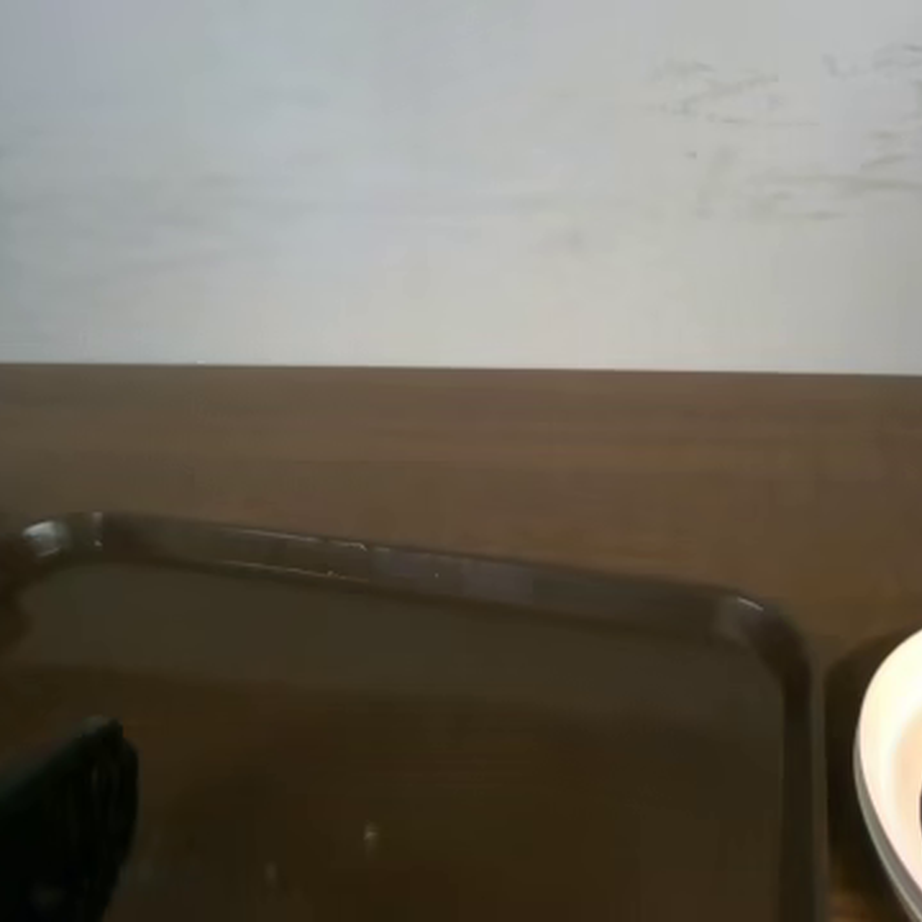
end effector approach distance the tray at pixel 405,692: 8.0 in
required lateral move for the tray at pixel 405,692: Left
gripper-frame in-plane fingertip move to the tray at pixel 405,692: Left 2.0 in, down 6.4 in
